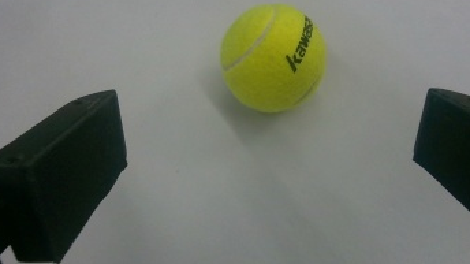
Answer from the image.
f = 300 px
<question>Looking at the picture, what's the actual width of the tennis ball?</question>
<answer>~60 millimeters</answer>
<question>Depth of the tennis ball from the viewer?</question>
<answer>~159 millimeters</answer>
